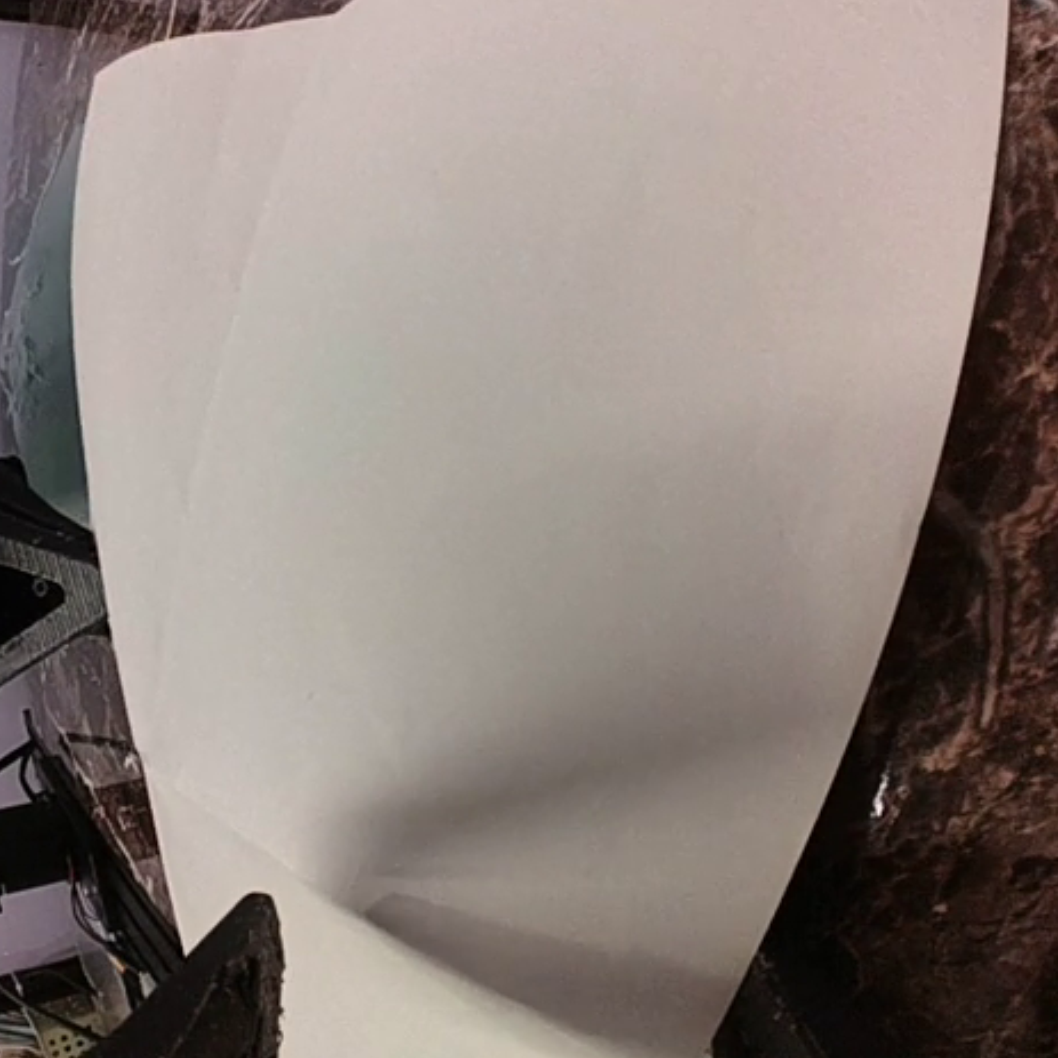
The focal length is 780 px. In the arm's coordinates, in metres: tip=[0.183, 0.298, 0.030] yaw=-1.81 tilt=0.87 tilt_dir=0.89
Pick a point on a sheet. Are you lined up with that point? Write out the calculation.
Sheet: at (522, 323)
Where the gripper would land, going straight down: (551, 903)
Error right in the image ≈ -0.008 m
Error up in the image ≈ 0.078 m
Image right, in the arm's axes = (cos(yaw), sin(yaw)) = (cos(-1.81), sin(-1.81)) = (-0.237, -0.972)
Image up, in the arm's axes = (-sin(yaw), cos(yaw)) = (0.972, -0.237)
Move = error right × image right + error up × image up = -0.008 × (-0.237, -0.972) + 0.078 × (0.972, -0.237) = (0.078, -0.011) m
Goal = tip + move = (0.183, 0.298) + (0.078, -0.011) = (0.261, 0.287) m
Length of the move = √(0.078² + (-0.011)²) = 0.079 m
Lined up (within 0.02 m)? 0.079 ≥ 0.02, so no
